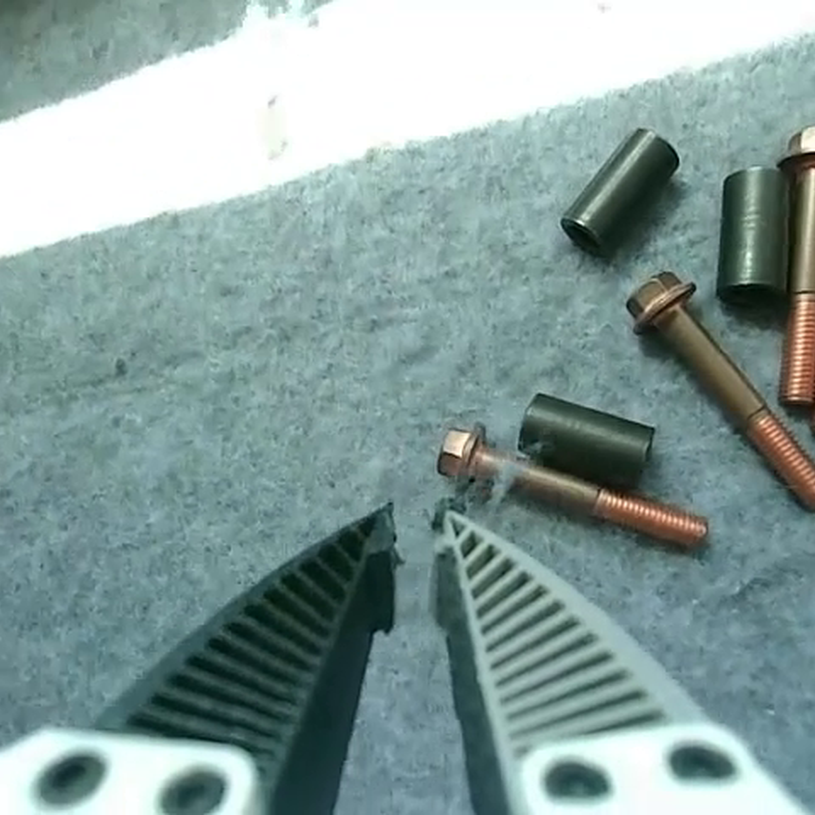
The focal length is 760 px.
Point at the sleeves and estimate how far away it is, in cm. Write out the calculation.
Location: (622, 192)
Endpoints: (596, 172), (648, 213)
Apparent span = √((648 - 596)² + (213 - 172)²) = 66 px
Real span ≈ 1.9 cm
Distance from the camera = focal length · real span / apparent span = 760 · 1.9 / 66 = 21.9 cm
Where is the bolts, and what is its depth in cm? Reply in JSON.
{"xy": [576, 488], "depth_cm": 21.1}
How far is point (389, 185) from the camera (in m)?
0.254
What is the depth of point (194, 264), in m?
0.267
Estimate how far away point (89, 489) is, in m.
0.259
